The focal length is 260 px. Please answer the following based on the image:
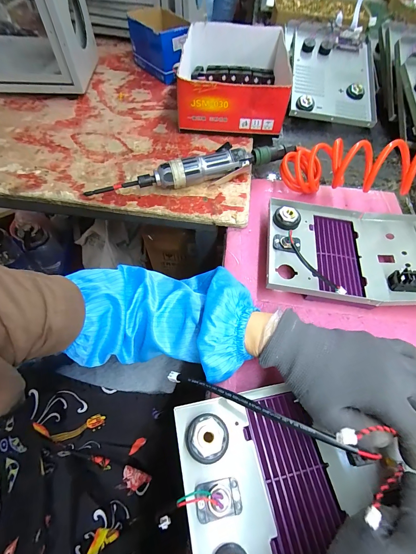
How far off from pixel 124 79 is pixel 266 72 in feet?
1.17

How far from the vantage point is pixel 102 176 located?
0.45 m

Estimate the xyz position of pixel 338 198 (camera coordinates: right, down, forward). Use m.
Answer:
(0.224, -0.135, 0.445)

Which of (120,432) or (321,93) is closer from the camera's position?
(120,432)

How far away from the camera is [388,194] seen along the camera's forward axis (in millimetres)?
457

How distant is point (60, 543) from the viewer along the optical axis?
305mm

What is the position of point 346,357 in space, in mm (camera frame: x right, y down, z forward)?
(117, 68, 218)

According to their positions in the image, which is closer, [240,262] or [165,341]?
[165,341]

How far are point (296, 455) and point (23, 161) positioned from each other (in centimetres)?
61.2

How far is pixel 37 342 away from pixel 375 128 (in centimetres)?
70.6

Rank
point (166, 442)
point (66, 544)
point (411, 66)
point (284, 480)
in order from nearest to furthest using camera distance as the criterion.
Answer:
point (284, 480) → point (66, 544) → point (166, 442) → point (411, 66)

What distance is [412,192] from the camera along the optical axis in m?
0.46

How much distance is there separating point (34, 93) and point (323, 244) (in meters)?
0.70

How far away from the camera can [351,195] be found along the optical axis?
44.3 cm

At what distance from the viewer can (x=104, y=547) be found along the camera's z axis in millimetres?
348

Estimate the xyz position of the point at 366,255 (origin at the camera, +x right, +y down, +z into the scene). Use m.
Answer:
(0.226, -0.031, 0.368)

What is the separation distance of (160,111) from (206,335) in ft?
1.77

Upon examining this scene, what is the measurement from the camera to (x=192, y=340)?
0.28 m

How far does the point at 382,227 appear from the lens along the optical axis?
38.6 cm

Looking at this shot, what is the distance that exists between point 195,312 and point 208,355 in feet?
0.16

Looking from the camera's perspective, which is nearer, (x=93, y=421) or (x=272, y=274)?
(x=272, y=274)

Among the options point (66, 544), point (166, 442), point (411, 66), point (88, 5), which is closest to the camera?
point (66, 544)

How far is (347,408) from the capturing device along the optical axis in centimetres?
20.7
